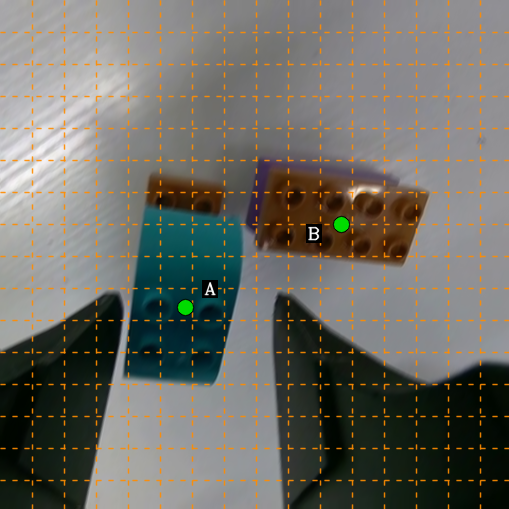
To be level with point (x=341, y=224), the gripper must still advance 3cm.
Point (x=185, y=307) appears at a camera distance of 13cm.
